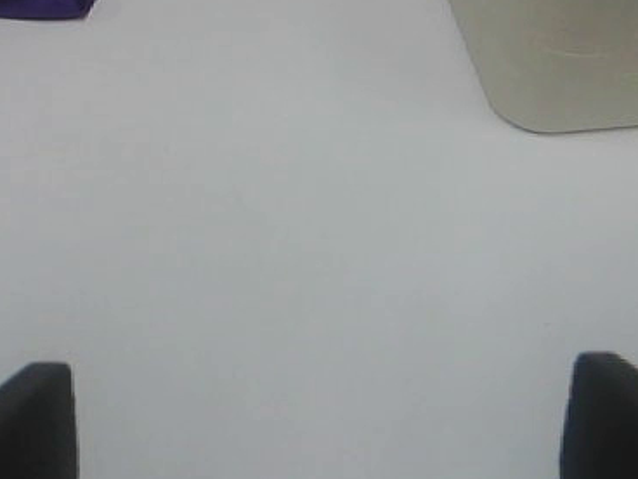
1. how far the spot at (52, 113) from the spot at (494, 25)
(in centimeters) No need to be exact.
25
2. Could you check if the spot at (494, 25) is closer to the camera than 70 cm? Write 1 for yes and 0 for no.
1
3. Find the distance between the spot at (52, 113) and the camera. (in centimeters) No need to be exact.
48
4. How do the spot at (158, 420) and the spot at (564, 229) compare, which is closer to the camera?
spot at (158, 420)
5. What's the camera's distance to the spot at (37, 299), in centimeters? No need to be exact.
41
